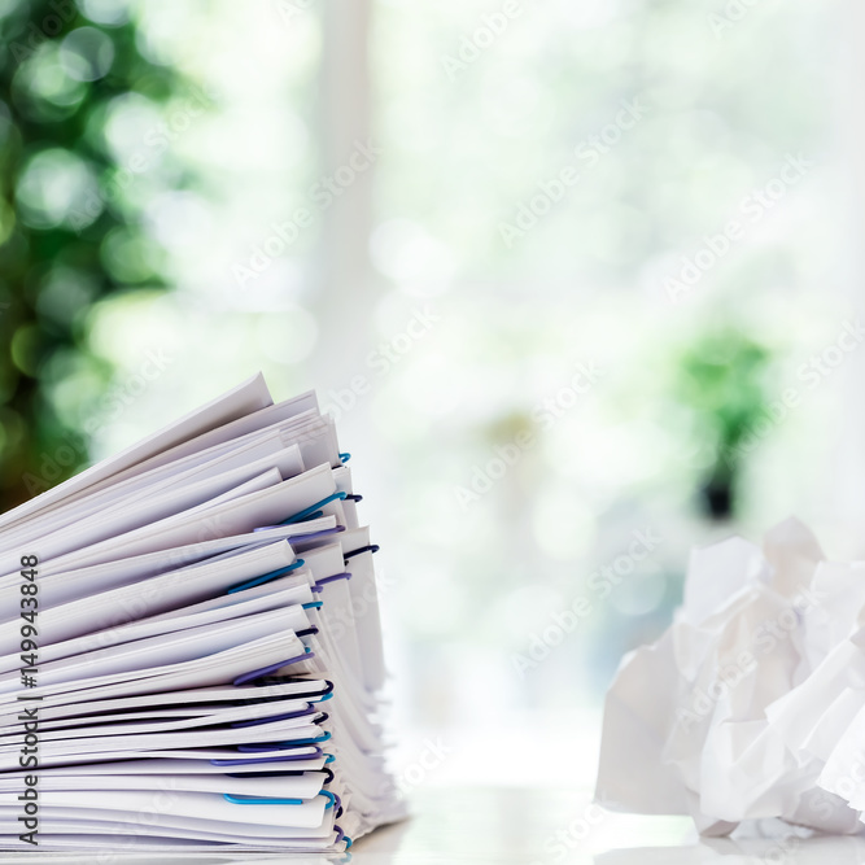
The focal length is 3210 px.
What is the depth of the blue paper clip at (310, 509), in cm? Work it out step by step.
Endpoints: (281, 525), (343, 491)
Physical span ≈ 2.2 cm
Span in pixels = sqrt((343 - 281)^2 + (525 - 491)^2) = 71 px
Depth = focal length * physical span / span in pixels = 3210 * 2.2 / 71 = 99.5 cm
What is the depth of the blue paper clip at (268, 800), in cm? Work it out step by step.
Endpoints: (223, 798), (303, 803)
Physical span ≈ 2.4 cm
Span in pixels = sqrt((303 - 223)^2 + (803 - 798)^2) = 80 px
Depth = focal length * physical span / span in pixels = 3210 * 2.4 / 80 = 96.3 cm
